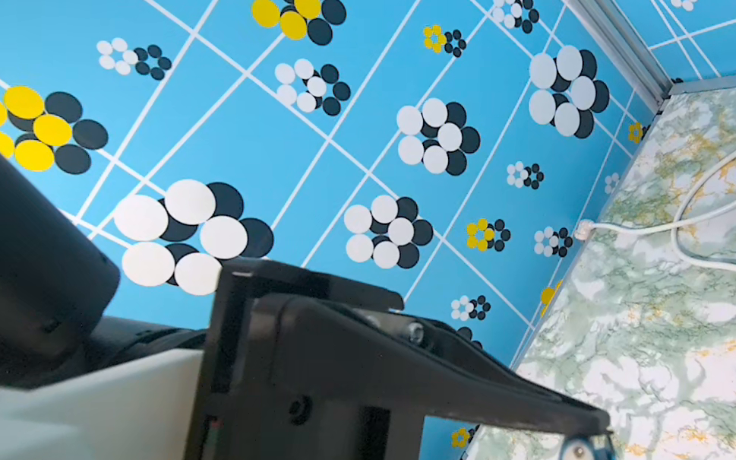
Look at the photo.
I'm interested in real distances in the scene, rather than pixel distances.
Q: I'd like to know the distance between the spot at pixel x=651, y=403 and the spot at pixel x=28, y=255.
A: 49.5cm
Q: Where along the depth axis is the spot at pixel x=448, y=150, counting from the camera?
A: 73.8cm
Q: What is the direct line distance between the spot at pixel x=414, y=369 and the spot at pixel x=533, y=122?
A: 69.3cm
